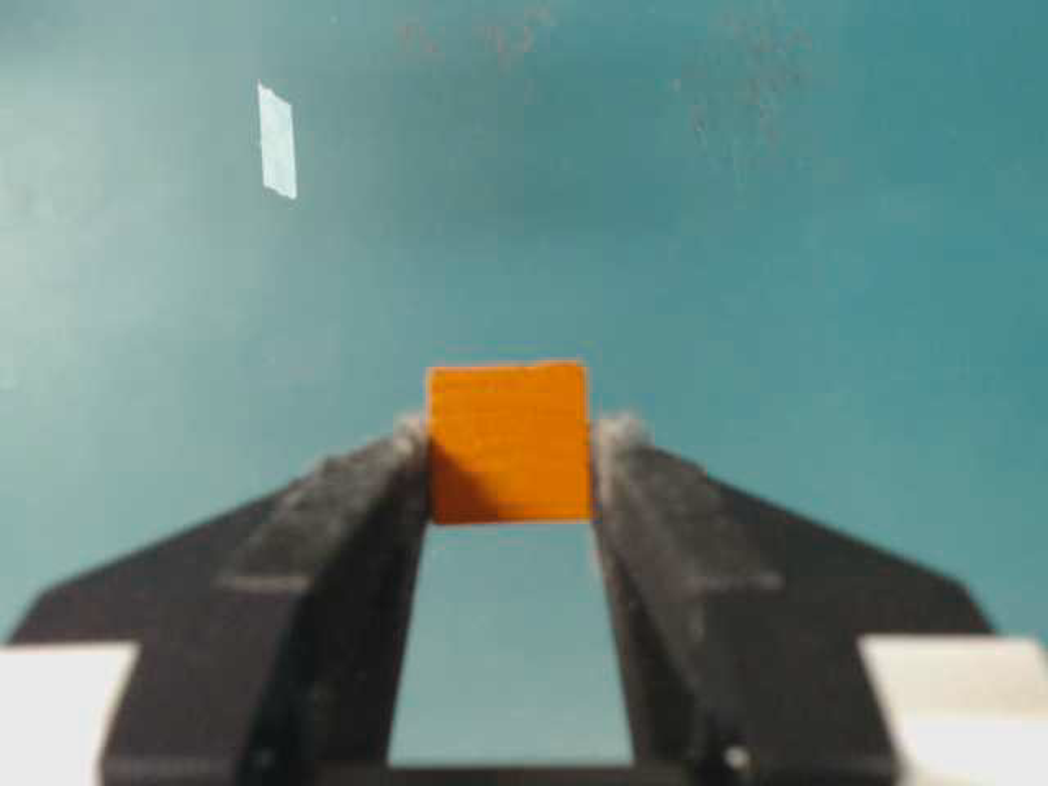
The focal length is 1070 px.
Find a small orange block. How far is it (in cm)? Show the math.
Pixel: (508, 424)
Edge pixels: (431, 445), (586, 439)
Size in pixels = √((586 - 431)² + (445 - 439)²) = 155 px
Physical size ≈ 2.3 cm
Depth = focal length × physical size / size in pixels = 1070 × 2.3 / 155 = 15.9 cm
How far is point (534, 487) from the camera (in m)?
0.155
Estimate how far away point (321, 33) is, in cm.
38.3
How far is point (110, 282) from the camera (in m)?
0.372
